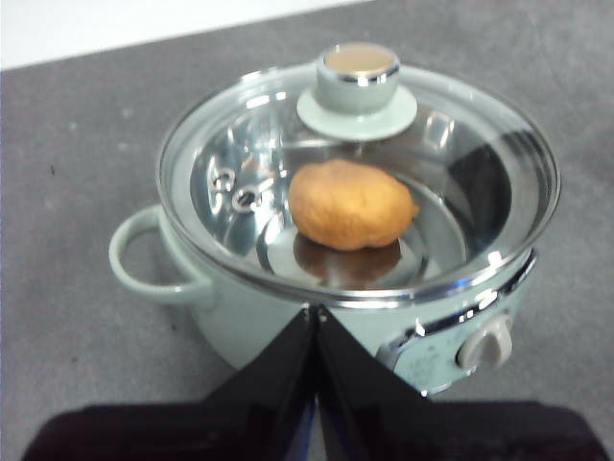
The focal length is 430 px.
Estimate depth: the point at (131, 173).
47.6 cm
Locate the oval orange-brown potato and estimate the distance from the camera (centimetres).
(350, 204), 29.2 cm
